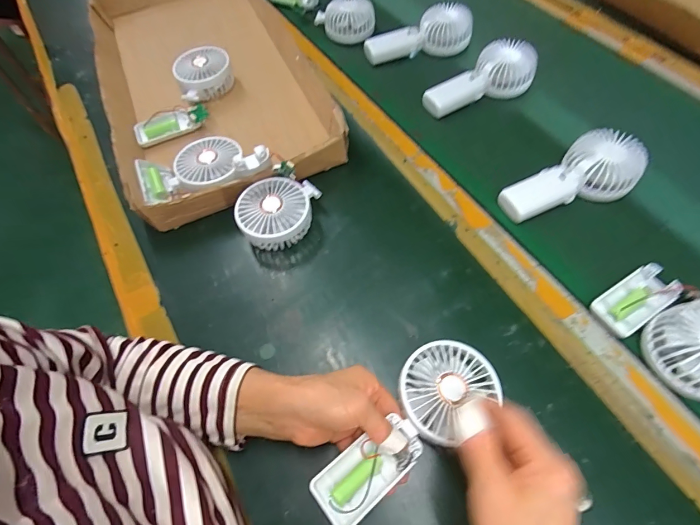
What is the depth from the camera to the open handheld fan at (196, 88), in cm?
58.5
